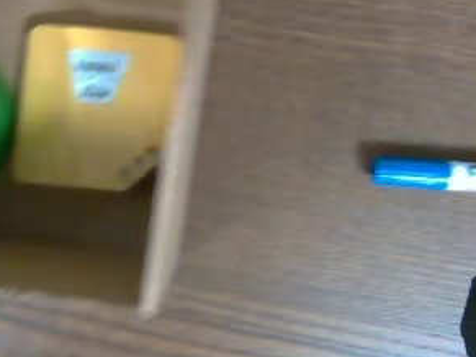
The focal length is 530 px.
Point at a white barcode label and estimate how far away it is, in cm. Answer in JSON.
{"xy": [97, 66], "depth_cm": 26.7}
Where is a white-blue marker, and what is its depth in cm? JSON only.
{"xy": [414, 172], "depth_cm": 26.8}
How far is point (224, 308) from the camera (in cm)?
27.5
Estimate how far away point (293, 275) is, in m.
0.277
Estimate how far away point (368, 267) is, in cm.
27.8
